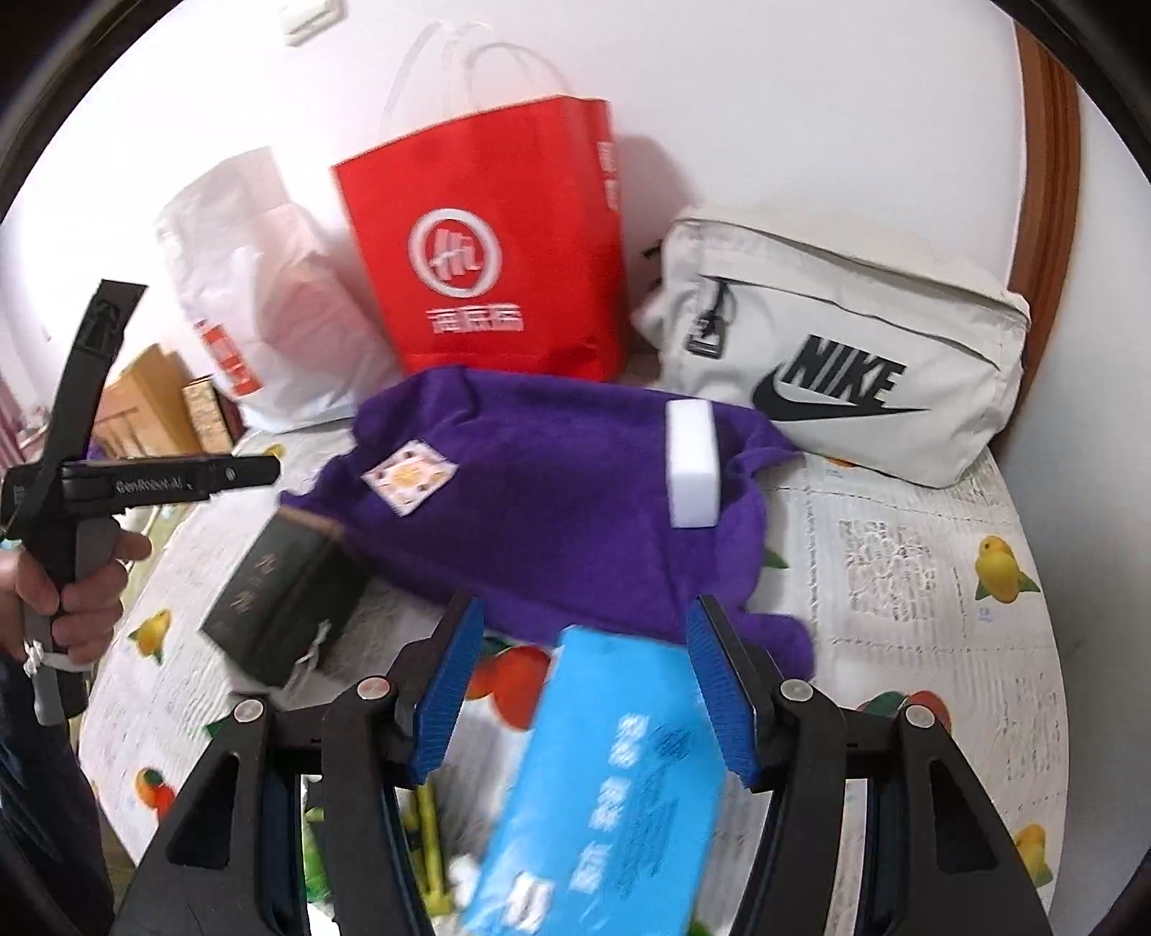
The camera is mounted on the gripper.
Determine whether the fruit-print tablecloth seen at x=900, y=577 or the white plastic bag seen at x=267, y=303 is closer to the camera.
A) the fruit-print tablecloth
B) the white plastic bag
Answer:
A)
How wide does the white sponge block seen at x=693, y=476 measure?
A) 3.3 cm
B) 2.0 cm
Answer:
A)
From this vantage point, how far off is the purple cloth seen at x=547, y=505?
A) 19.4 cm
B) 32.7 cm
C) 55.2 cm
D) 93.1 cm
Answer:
B)
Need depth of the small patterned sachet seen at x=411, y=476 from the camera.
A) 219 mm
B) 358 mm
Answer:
B)
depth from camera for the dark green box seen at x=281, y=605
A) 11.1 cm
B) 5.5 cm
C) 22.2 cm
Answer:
C)
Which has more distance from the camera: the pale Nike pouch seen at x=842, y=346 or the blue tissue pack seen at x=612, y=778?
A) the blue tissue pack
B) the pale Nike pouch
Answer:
B)
